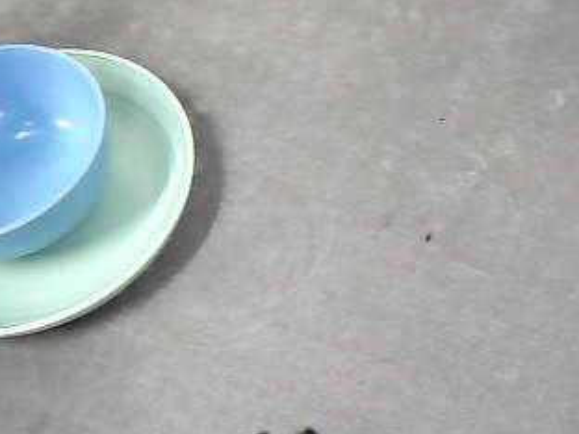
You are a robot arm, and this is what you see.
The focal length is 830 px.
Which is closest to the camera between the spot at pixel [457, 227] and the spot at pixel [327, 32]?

the spot at pixel [457, 227]

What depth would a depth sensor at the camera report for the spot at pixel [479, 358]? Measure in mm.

approximately 409 millimeters

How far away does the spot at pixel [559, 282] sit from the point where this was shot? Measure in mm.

approximately 427 millimeters

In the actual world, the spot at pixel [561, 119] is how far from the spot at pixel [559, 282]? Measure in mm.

approximately 107 millimeters

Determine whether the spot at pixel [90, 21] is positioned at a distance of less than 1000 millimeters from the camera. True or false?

true

